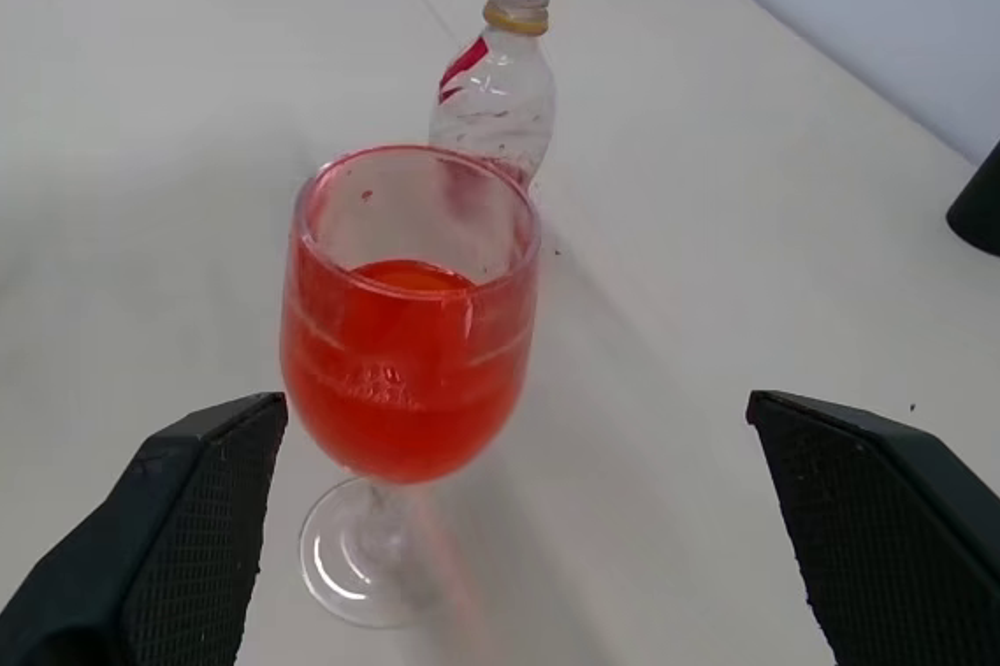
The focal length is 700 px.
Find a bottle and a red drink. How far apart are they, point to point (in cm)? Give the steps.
Bottle: at (498, 94), depth ≈ 33.0 cm
Red drink: at (401, 375), depth ≈ 16.7 cm
Offset in the image plane ≈ 13.2 cm
Depth offset = 33.0 - 16.7 = 16.3 cm
Total distance = √(offset in the image plane² + depth offset²) = √(13.2² + 16.3²) = 21.0 cm
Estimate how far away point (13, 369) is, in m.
0.317
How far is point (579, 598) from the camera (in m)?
0.281
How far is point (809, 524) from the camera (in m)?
0.087
